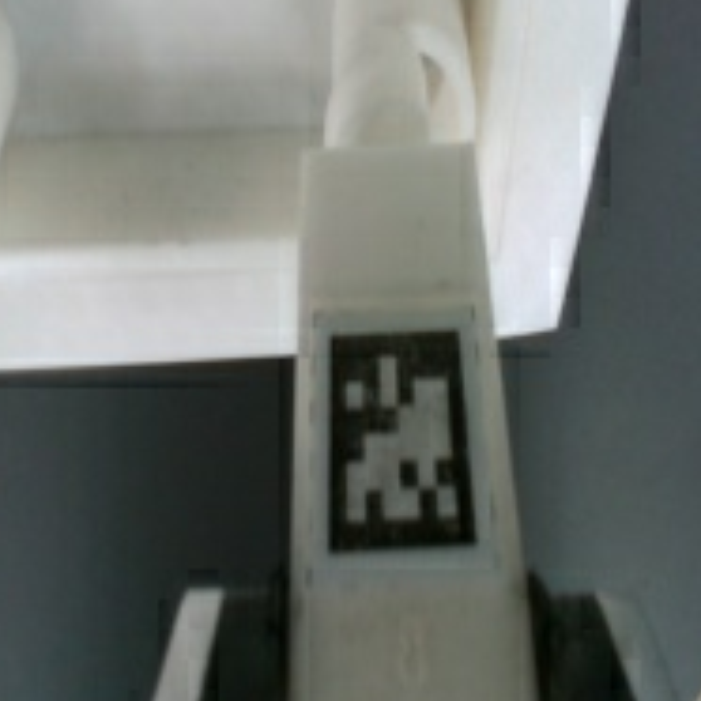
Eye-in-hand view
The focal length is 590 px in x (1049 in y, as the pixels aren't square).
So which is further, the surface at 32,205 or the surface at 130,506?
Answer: I'd go with the surface at 130,506.
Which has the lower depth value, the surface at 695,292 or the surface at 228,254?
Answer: It's the surface at 228,254.
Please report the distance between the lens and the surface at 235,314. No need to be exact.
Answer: About 0.17 m.
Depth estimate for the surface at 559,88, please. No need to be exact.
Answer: It's roughly 0.13 m from the lens.
